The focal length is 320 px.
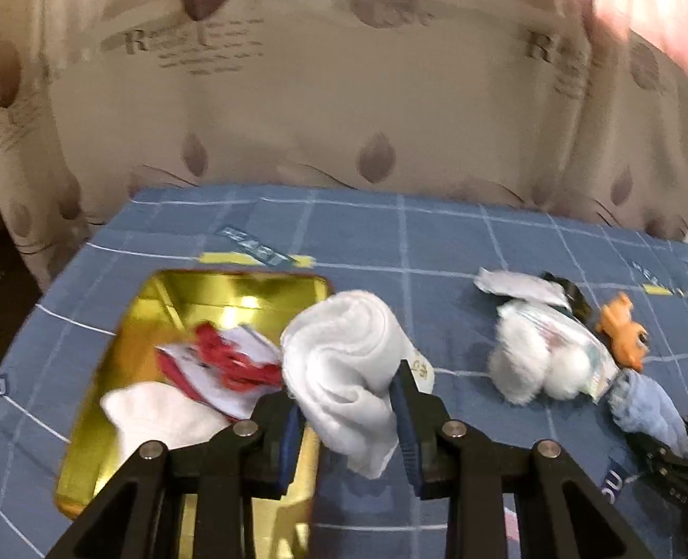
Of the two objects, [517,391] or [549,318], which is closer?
[517,391]

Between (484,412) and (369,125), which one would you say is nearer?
(484,412)

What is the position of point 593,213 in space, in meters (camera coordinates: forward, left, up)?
(0.428, -0.438, 0.118)

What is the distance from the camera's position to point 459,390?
23.1cm

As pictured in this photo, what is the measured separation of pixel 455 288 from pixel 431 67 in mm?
272

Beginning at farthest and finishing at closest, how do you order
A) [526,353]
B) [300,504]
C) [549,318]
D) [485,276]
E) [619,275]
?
[619,275] → [485,276] → [549,318] → [526,353] → [300,504]

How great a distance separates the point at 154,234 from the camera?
38.1 cm

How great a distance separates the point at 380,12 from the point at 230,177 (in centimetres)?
32.6

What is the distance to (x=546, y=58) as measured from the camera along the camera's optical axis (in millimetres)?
272

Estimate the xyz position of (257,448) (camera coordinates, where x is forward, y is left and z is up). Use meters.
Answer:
(0.074, 0.023, -0.044)

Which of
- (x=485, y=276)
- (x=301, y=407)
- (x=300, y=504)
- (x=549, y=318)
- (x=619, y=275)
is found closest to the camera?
(x=301, y=407)

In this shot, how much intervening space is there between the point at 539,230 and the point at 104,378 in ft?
1.751

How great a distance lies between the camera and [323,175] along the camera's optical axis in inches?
17.81

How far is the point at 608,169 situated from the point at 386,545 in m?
0.575

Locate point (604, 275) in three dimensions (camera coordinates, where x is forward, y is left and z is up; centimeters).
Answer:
(33.2, -35.7, 0.6)

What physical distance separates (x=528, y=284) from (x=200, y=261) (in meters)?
0.351

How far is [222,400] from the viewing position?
18.0cm

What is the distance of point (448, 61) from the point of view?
1.025 ft

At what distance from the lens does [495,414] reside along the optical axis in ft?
0.703

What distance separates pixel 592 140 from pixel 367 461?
505mm

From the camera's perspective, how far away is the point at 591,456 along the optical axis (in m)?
0.174

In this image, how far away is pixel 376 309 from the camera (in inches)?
4.61

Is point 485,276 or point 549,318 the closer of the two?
point 549,318
